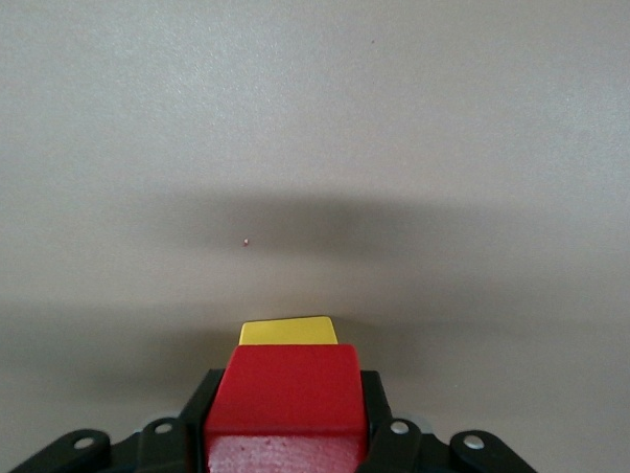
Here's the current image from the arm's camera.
So how far is the red cube at [285, 403] from the yellow cube at [285, 332]? 82 mm
How distant is the point at [144, 82] from the point at [180, 45]? 24 mm
What's the z-distance of the yellow cube at [285, 332] from the camera? 215 mm
Give an estimate of the distance between the point at [483, 411] and the point at [317, 14]. 251 mm
Give the 3D distance separating the point at [379, 153] and the point at [97, 175]. 144 mm
Distance of the point at [379, 153] from the lens? 213 mm
Given 60 mm, is the red cube at [285, 403] nearer the camera than that? No
